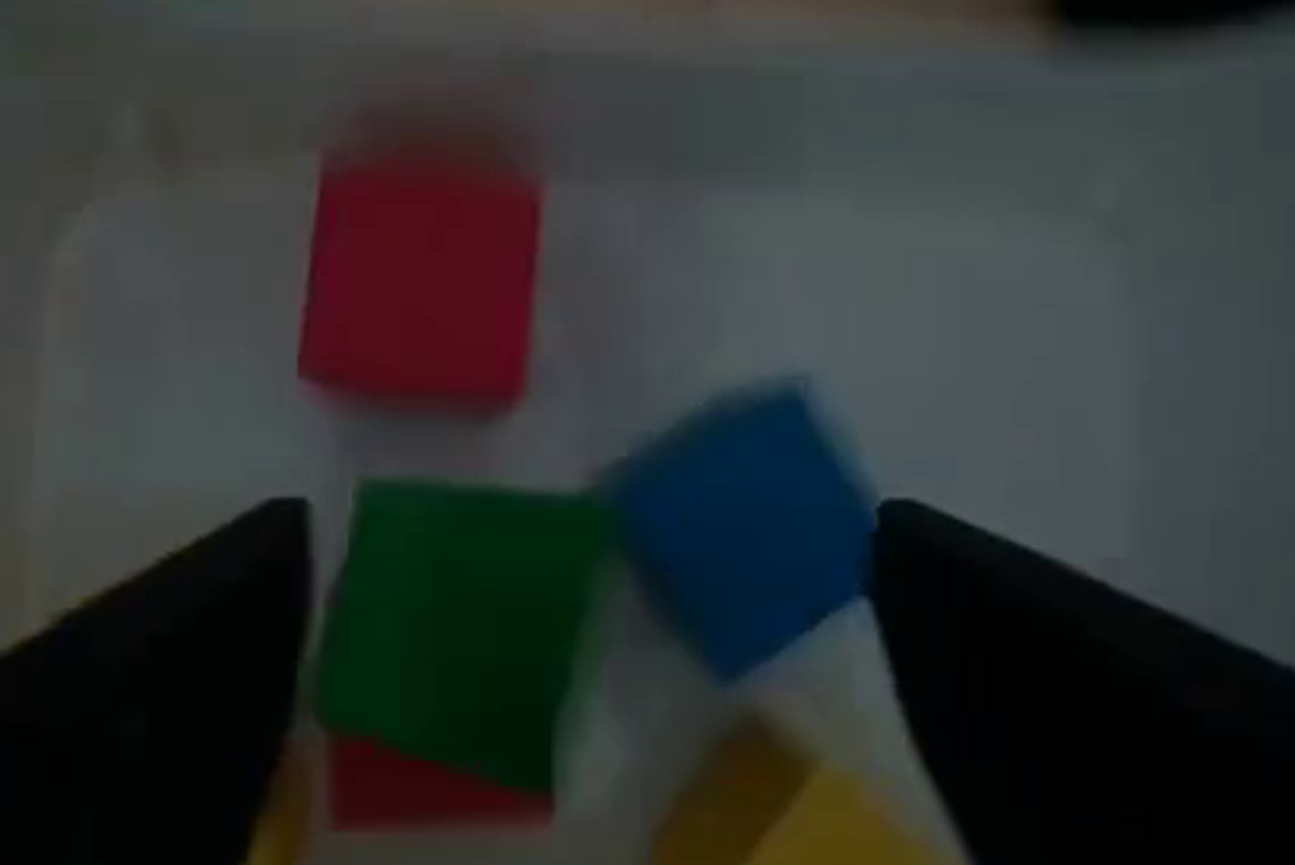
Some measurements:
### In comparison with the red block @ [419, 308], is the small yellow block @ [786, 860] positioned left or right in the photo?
right

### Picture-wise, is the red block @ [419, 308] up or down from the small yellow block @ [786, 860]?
up

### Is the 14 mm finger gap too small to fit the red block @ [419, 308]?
yep

